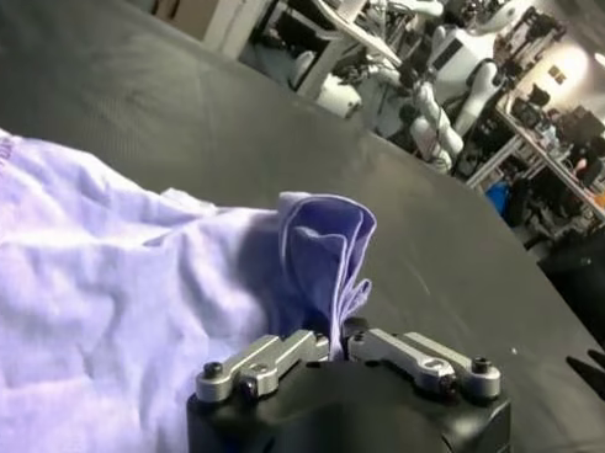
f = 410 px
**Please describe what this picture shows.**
A gripper holds the edge of a pale purple piece of fabric on a dark tabletop, with robotic equipment and a cluttered workspace in the background.

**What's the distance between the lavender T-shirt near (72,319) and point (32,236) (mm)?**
44 mm

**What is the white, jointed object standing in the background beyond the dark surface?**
It appears to be a piece of robotic equipment with jointed arms.

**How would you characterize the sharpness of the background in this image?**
The background is somewhat blurry and lacks fine detail.

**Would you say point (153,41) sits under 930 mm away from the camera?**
Yep

